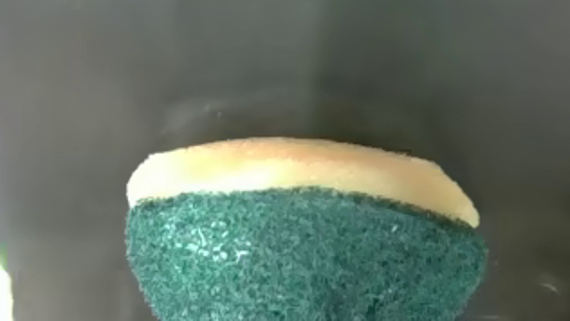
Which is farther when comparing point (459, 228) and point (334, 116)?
point (334, 116)

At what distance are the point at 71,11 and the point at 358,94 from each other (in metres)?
0.055

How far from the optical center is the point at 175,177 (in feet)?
0.270

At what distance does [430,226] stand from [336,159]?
1.6 cm

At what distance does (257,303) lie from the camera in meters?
0.079

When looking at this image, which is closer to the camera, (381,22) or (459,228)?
(459,228)

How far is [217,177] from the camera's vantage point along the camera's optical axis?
0.263 ft

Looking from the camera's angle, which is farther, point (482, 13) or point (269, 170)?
point (482, 13)

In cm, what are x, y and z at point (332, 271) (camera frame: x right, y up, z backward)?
(0.7, -1.5, -7.8)

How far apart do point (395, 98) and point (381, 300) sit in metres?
0.044

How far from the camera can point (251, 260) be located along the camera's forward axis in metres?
0.078

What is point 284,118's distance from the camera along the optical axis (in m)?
0.114

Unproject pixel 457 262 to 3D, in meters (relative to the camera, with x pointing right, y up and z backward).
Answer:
(0.025, -0.015, -0.083)

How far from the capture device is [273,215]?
0.252 ft

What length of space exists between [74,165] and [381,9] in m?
0.066

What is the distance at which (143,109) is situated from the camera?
11.4 centimetres

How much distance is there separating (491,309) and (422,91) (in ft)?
0.163

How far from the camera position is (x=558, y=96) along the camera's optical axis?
11.0 centimetres

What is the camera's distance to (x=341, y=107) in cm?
11.3

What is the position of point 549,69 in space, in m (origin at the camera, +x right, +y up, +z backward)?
(0.050, 0.017, -0.109)

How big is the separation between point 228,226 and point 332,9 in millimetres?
50
